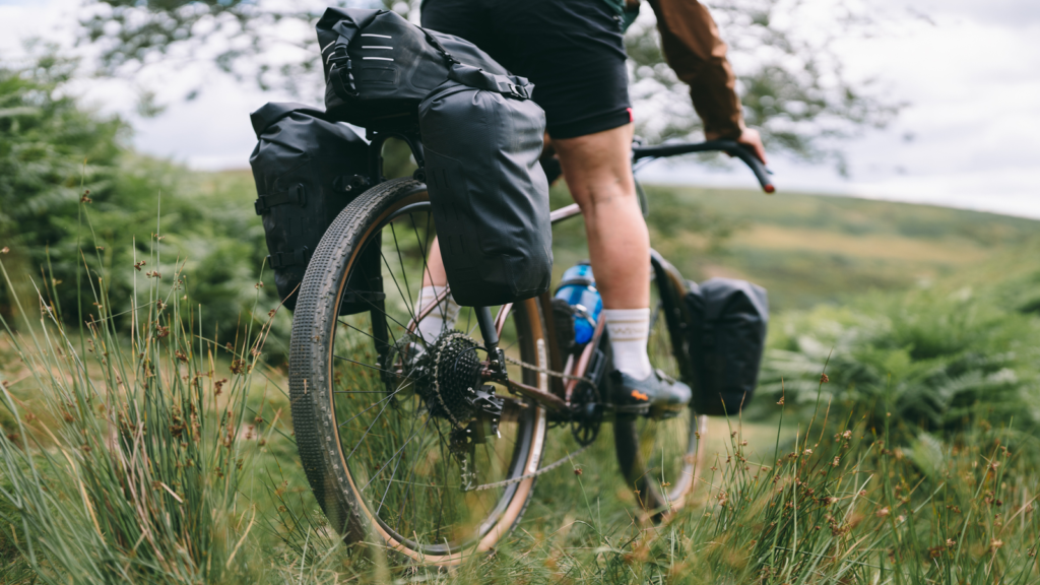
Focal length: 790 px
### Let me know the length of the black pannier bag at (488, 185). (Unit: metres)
0.38

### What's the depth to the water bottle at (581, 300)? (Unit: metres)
2.01

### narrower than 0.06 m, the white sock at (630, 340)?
No.

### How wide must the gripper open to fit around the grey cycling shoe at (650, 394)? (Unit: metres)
0.10

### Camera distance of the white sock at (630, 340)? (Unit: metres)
1.80

